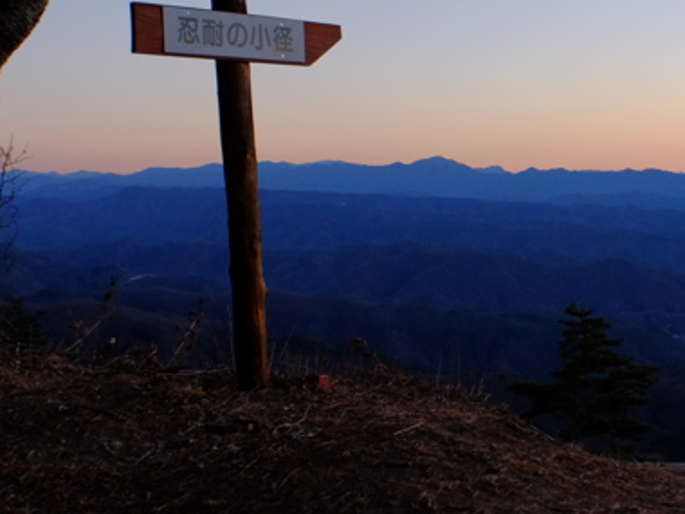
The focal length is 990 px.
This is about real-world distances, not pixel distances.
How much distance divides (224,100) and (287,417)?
2.01 m

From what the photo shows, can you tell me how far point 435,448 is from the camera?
17.4 ft

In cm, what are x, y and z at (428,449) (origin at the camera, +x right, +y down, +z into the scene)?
(46, 101, 523)

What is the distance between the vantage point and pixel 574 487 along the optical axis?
16.8 ft

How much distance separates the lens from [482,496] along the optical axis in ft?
15.7

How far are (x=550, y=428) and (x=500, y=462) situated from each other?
31.0 metres

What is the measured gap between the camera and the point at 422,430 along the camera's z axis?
5.53 m

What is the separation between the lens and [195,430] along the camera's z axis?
18.3ft

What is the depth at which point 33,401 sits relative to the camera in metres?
5.81

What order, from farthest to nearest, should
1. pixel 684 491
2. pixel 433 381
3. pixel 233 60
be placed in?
1. pixel 433 381
2. pixel 233 60
3. pixel 684 491

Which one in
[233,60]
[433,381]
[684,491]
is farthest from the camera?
[433,381]

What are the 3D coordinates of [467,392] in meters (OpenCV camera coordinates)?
(0.94, 1.00, 7.34)

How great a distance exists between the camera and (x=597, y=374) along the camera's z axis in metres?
24.2

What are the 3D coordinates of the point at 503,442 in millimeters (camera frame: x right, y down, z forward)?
(947, 1089, 5761)

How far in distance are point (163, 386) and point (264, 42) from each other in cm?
219

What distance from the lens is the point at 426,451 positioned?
5.19 metres

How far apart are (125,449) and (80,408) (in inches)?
21.1

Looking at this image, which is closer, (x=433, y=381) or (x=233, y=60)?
(x=233, y=60)

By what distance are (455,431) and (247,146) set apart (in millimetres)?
2213

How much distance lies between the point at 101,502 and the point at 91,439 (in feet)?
2.43

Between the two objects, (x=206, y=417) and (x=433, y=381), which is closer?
(x=206, y=417)

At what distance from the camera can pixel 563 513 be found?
4.63 metres
